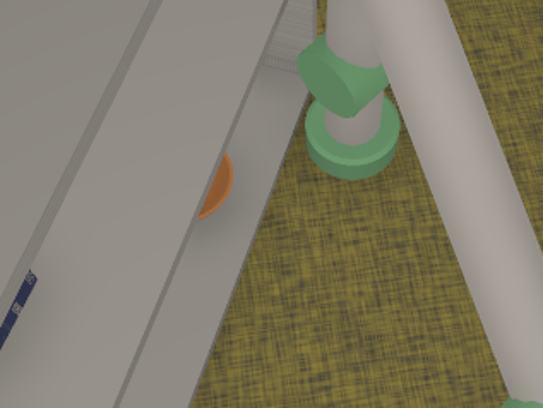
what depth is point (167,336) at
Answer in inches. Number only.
27.6

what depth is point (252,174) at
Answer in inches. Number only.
29.9

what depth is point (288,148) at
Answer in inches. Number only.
30.6

